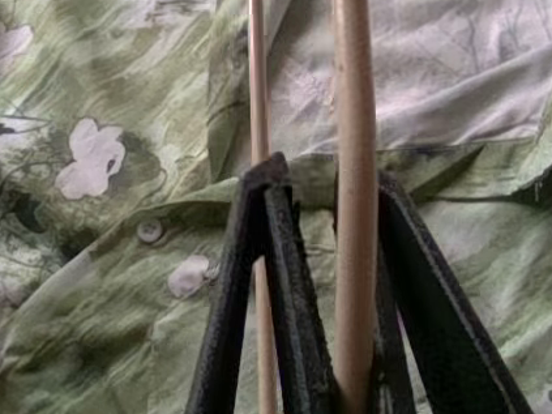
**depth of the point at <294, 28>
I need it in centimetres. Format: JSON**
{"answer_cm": 43.1}

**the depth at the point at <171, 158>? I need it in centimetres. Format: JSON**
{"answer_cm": 43.2}

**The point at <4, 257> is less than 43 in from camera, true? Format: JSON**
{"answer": true}

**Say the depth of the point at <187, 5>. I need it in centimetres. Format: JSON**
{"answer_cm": 47.6}

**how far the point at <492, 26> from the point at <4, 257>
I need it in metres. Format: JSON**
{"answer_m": 0.275}

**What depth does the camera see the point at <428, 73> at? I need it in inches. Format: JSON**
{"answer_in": 15.5}

